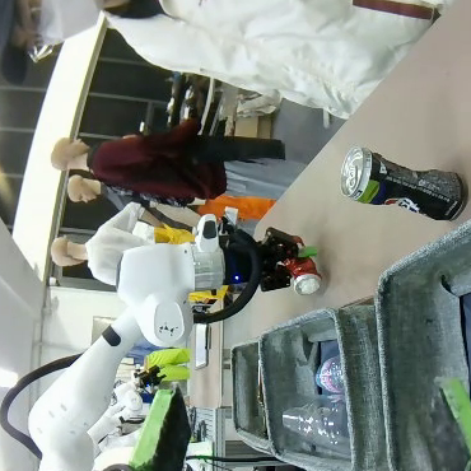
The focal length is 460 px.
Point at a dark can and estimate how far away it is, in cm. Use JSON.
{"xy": [405, 187], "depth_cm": 46.3}
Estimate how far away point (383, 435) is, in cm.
52.7
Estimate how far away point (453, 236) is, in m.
0.369
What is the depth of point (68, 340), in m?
5.378
